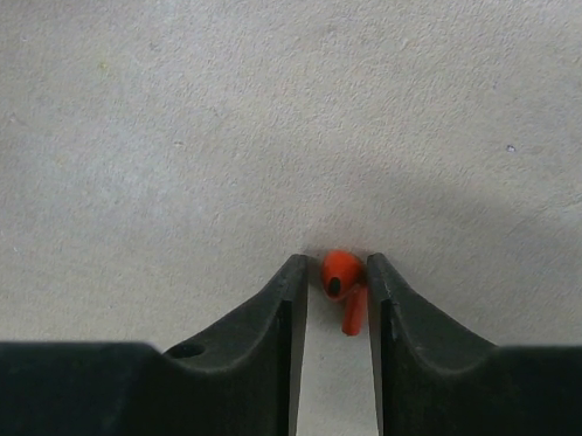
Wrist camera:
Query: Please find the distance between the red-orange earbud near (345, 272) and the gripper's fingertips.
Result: I'd put it at 0.2 in.
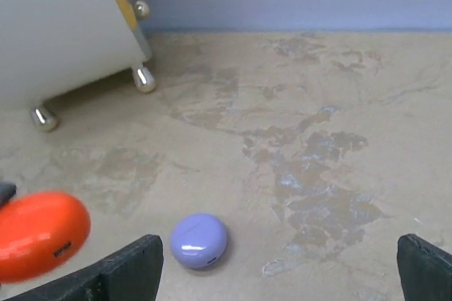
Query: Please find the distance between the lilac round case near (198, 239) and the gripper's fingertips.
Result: I'd put it at 7.8 in.
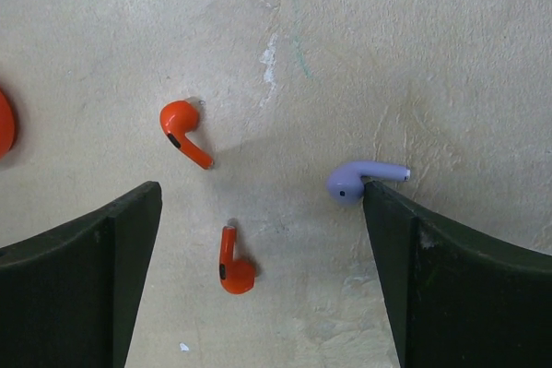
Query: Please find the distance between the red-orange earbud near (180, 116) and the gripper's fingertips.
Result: I'd put it at 1.9 in.
